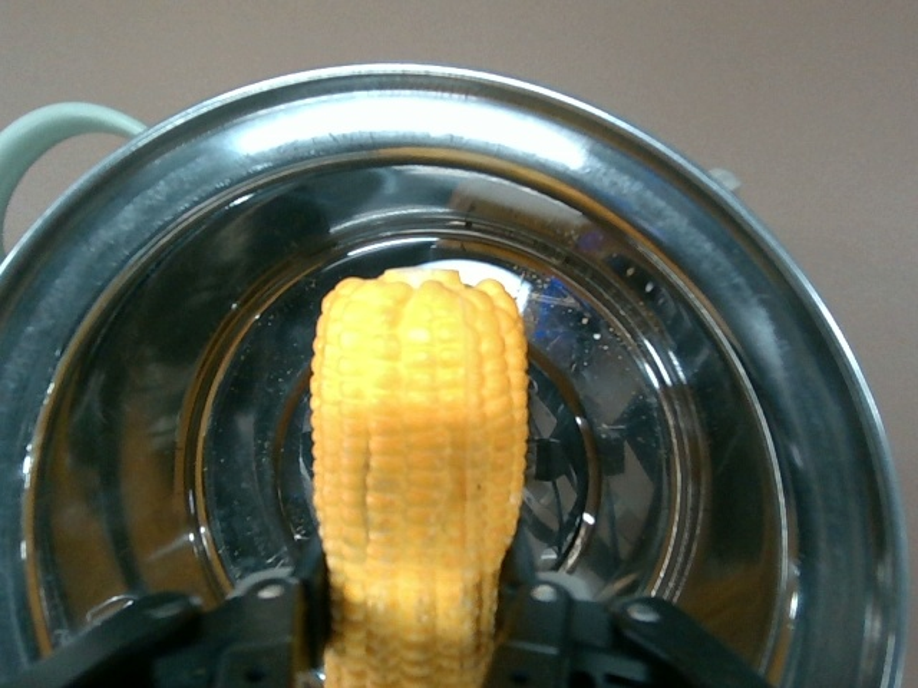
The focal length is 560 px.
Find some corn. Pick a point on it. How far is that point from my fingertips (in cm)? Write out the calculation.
Where the fingertips would meet: pixel (426, 548), depth ≈ 16.4 cm
Corn: pixel (419, 383), depth ≈ 11.4 cm
Ahead = object depth − fingertip depth = 11.4 − 16.4 = -5.0 cm
Right of the fingertips ≈ 0.2 cm
Down from the fingertips ≈ -5.2 cm
Distance = √(ahead² + right² + down²) = √((-5.0)² + 0.2² + (-5.2)²) = 7.2 cm
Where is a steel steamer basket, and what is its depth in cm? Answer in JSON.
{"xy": [719, 476], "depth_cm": 17.3}
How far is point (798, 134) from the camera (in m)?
0.252
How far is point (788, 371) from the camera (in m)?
0.127
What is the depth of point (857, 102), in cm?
24.9
